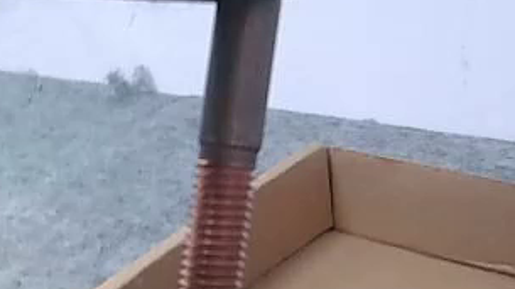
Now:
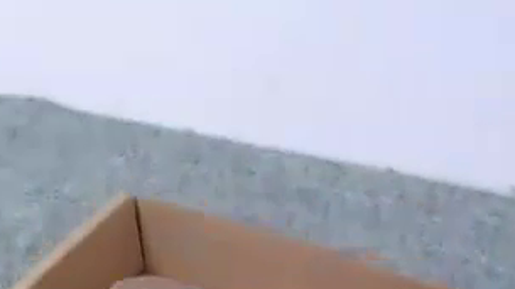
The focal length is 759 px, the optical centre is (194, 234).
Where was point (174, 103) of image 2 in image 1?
[356, 93]
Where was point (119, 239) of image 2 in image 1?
[308, 187]
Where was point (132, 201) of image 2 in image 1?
[324, 151]
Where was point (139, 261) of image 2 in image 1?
[327, 216]
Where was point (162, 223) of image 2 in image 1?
[356, 174]
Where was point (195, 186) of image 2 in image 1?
hidden
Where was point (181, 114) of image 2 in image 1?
[362, 103]
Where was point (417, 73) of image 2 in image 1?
out of view
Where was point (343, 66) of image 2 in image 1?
out of view
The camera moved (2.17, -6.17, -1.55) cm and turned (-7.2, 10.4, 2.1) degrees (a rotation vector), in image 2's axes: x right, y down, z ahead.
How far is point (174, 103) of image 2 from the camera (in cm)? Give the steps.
Match in image 1: (356, 93)
Lens distortion: small
Corrected for the turn = (356, 93) rotated by (7.2, -10.4, -2.1) degrees = (212, -8)
Parallax in y = -8 − 103 = -111 px
Pixels from centre = -8 − 234 = -242 px
Depth = (focal length × move down − pixels from centre × move ahead) ÷ parallax = (759 × (-6.17) − (-242) × (-1.55)) ÷ (-111) = (-4683.03 − 375.1) ÷ (-111) = -5058.13 ÷ (-111) = 45.6 cm
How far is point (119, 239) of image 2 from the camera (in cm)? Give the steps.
Match in image 1: (308, 187)
Lens distortion: small
Corrected for the turn = (308, 187) rotated by (7.2, -10.4, -2.1) degrees = (166, 89)
Parallax in y = 89 − 239 = -150 px
Pixels from centre = 89 − 234 = -145 px
Depth = (focal length × move down − pixels from centre × move ahead) ÷ parallax = (759 × (-6.17) − (-145) × (-1.55)) ÷ (-150) = (-4683.03 − 224.75) ÷ (-150) = -4907.78 ÷ (-150) = 32.7 cm
